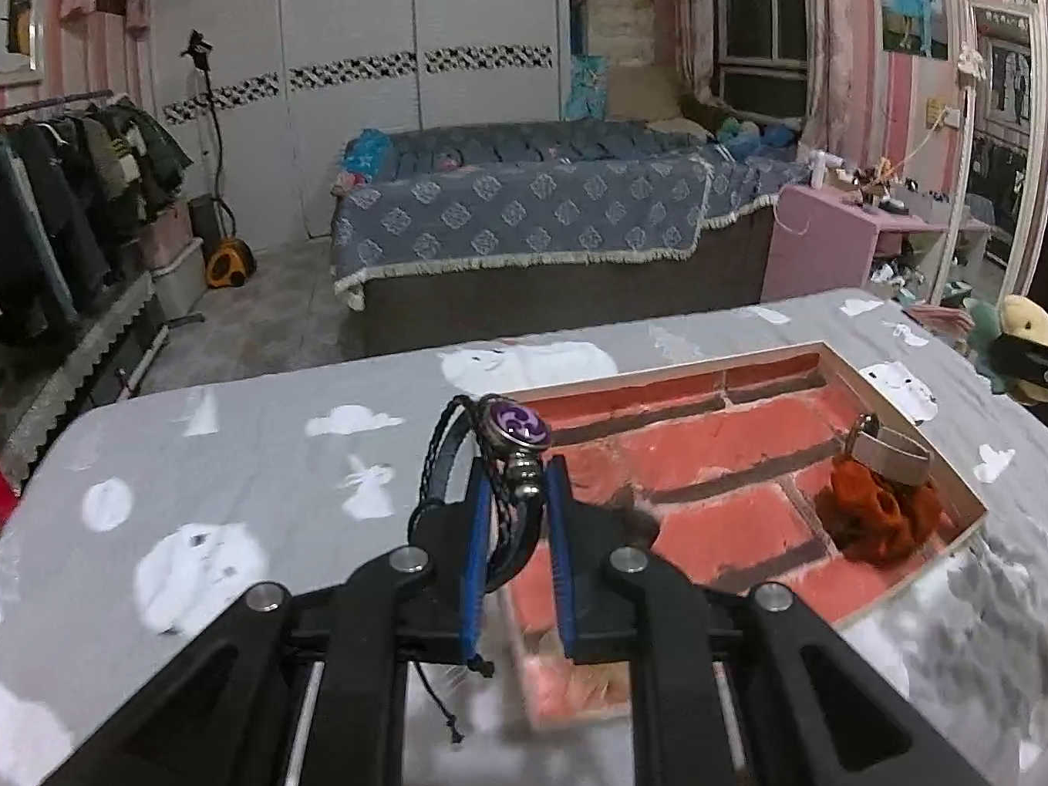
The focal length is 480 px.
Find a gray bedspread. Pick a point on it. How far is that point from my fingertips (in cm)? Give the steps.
Where the fingertips would meet: at (514, 468), depth: about 13.1 cm
Gray bedspread: at (589, 209), depth: about 148.6 cm
Forward = object depth - fingertip depth = 148.6 - 13.1 = 135.5 cm
Right of the fingertips: about 24.1 cm
Down from the fingertips: about -47.4 cm
Distance = sqrt(forward^2 + right^2 + down^2) = sqrt(135.5^2 + 24.1^2 + (-47.4)^2) = 145.6 cm
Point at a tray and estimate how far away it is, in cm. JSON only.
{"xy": [722, 450], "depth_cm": 32.6}
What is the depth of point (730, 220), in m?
1.637
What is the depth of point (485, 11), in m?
2.686
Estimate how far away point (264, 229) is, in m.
3.009
